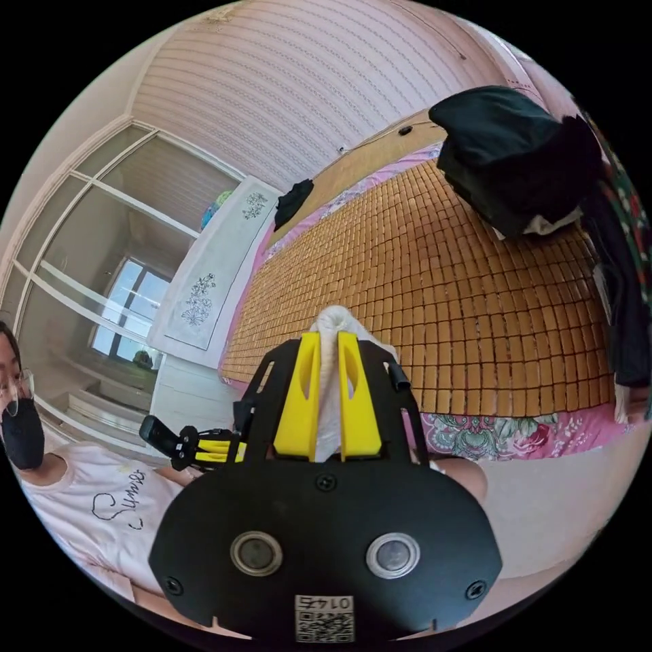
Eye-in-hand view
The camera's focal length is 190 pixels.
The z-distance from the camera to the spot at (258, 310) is 110.2 centimeters.
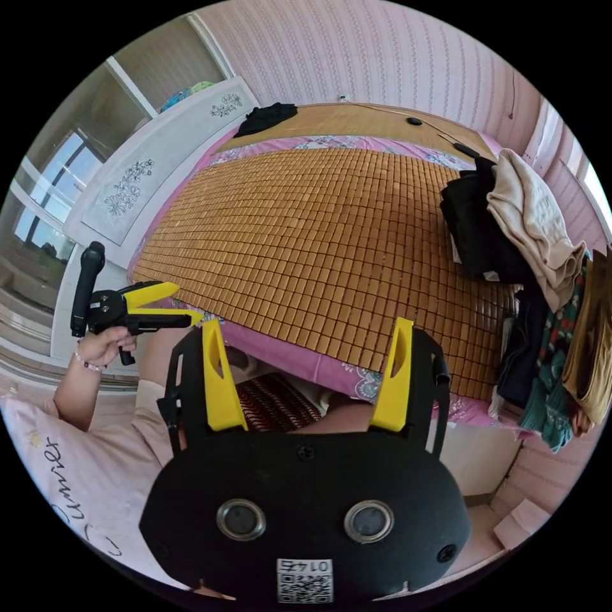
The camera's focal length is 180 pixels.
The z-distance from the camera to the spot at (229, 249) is 57.9 centimeters.
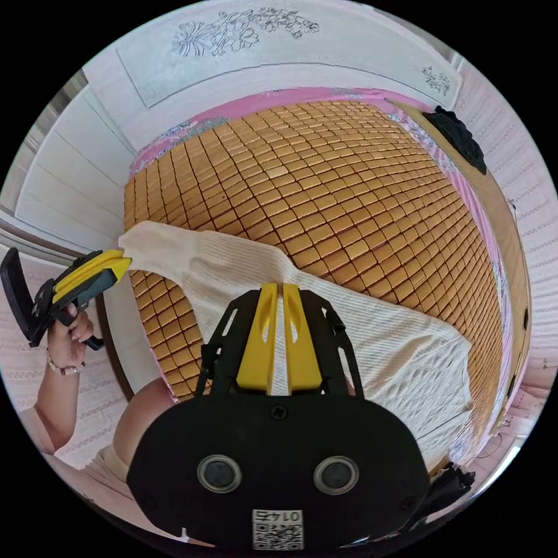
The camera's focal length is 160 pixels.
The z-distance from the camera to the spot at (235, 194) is 27.4 centimeters.
